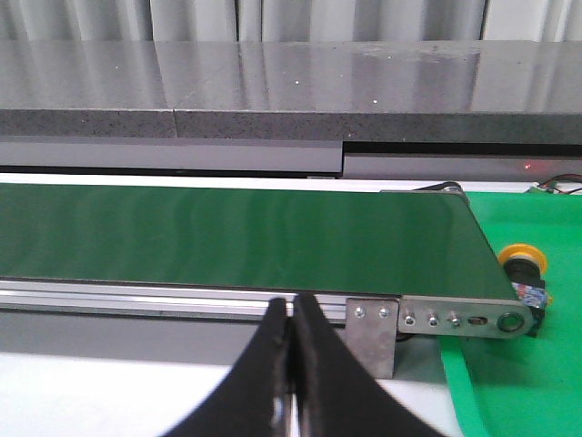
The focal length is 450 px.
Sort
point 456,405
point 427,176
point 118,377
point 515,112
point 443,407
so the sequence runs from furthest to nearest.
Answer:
point 427,176 → point 515,112 → point 118,377 → point 443,407 → point 456,405

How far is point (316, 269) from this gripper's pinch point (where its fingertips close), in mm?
198

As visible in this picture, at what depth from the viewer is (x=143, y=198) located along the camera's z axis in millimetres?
414

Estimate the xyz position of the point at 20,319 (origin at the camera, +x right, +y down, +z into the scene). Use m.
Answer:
(-0.221, 0.092, 0.374)

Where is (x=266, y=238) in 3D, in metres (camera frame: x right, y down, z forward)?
(-0.017, 0.024, 0.350)

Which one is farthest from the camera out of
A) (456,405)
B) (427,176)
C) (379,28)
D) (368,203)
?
(379,28)

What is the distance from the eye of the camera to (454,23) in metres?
1.052

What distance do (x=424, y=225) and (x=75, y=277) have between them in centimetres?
26.3

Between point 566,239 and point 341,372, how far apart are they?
1.552 ft

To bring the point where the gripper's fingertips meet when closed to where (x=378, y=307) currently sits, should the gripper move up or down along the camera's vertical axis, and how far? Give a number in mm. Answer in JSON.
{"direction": "down", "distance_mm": 32}

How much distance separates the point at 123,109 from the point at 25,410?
0.380 m

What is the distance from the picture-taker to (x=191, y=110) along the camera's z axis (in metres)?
0.567

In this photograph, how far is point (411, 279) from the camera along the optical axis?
0.985 ft

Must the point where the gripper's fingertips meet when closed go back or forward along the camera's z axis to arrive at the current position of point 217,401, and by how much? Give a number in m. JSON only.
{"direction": "back", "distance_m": 0.046}

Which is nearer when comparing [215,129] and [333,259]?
[333,259]

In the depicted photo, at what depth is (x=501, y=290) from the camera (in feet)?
0.943

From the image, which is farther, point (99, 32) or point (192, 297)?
point (99, 32)

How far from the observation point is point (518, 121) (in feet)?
1.758

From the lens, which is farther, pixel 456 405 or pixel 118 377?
pixel 118 377

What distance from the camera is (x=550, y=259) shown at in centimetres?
43.3

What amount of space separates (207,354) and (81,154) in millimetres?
403

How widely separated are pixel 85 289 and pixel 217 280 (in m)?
0.090

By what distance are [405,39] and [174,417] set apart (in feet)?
3.279

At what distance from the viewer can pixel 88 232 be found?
36.2 cm

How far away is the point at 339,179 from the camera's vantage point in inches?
24.19

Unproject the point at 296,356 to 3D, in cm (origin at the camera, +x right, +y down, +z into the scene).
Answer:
(0.2, 3.0, 9.0)

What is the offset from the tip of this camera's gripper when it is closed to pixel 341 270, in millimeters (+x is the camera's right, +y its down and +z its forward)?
(34, 12, 194)
